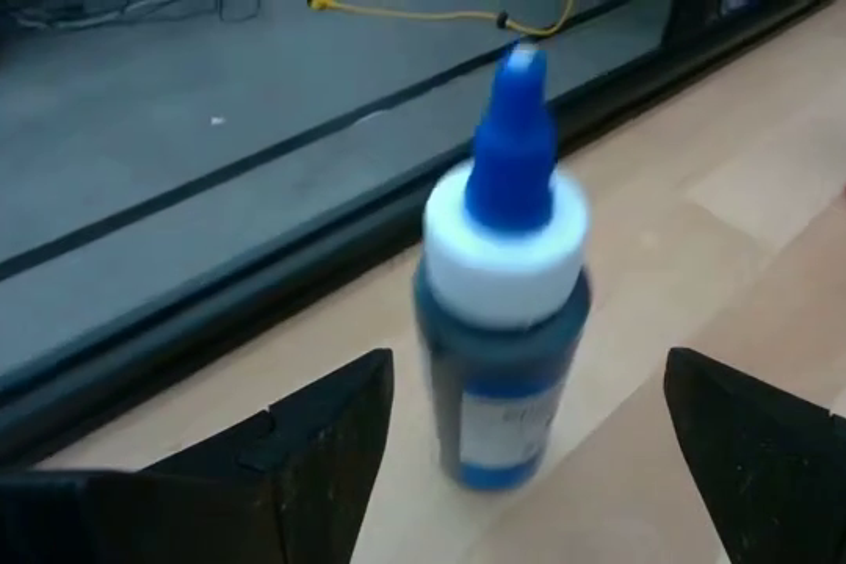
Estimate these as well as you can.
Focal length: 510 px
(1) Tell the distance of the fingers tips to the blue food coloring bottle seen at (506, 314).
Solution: 0.031 meters
